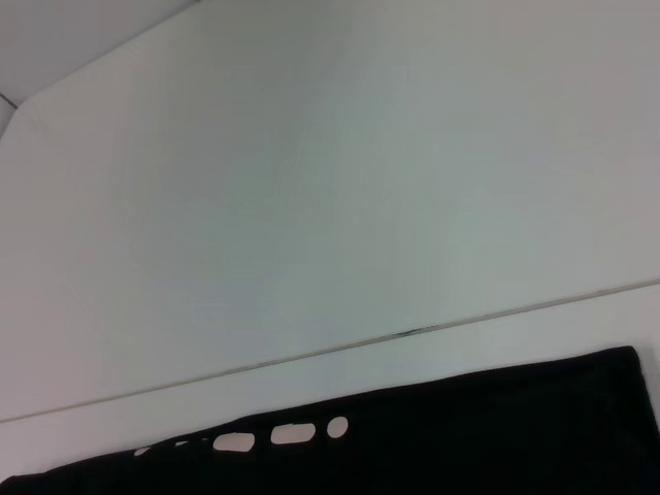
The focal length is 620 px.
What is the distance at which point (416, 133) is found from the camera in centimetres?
48.8

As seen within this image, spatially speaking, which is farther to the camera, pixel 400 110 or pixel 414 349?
pixel 400 110

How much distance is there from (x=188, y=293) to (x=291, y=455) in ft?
0.651

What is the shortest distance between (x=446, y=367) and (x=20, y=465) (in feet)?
1.246

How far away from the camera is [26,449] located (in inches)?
20.89

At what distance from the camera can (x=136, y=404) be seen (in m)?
0.486

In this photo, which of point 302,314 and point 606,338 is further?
point 302,314

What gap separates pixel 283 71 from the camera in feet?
2.138

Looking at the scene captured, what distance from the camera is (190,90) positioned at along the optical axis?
2.443 feet

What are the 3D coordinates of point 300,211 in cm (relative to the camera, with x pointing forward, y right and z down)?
(51.0, -3.0, -3.1)

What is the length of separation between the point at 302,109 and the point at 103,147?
322 mm

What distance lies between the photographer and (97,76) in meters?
0.936

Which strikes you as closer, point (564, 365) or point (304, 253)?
point (564, 365)

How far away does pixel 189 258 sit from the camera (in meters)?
0.556

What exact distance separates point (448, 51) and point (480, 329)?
26.6cm

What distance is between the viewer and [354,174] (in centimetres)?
50.0

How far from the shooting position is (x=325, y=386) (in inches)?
15.73

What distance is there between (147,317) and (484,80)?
339 millimetres

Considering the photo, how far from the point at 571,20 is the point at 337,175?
0.687ft

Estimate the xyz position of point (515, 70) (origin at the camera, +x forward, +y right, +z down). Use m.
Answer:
(0.469, 0.133, -0.133)

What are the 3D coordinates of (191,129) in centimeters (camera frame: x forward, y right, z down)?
(68.8, -16.0, -13.2)
